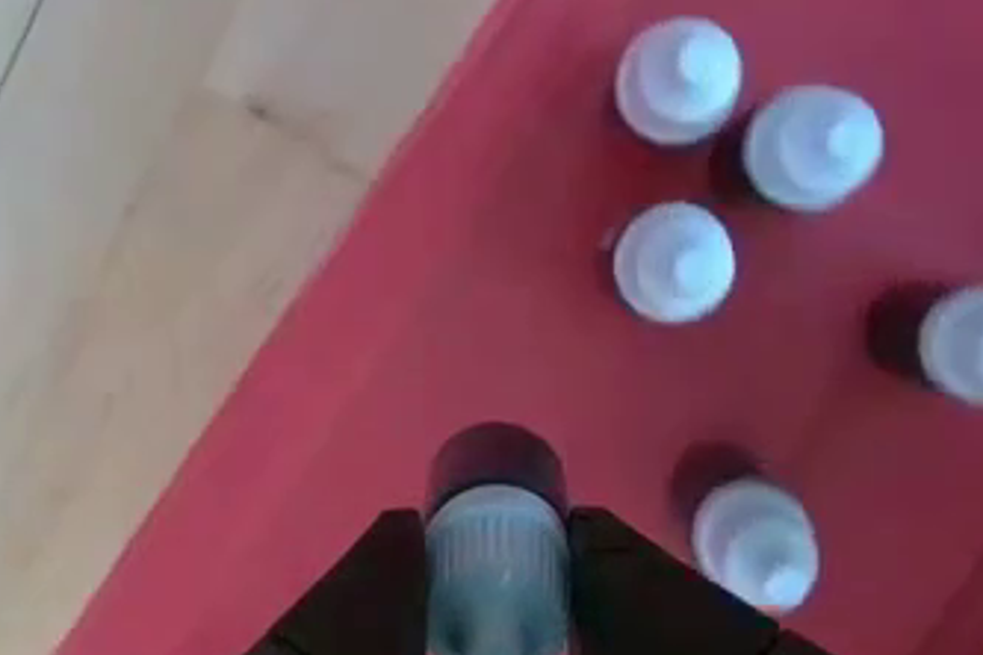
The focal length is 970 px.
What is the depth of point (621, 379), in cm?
18.4
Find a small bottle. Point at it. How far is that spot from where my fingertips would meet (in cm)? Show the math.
Where the fingertips would meet: at (513, 564), depth ≈ 10.9 cm
Small bottle: at (677, 75), depth ≈ 13.0 cm
Ahead = object depth - fingertip depth = 13.0 - 10.9 = 2.1 cm
Right of the fingertips ≈ 2.4 cm
Down from the fingertips ≈ -6.3 cm
Straight-line distance = √(ahead² + right² + down²) = √(2.1² + 2.4² + (-6.3)²) = 7.1 cm
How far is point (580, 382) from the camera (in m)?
0.184
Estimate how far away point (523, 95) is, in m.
0.177
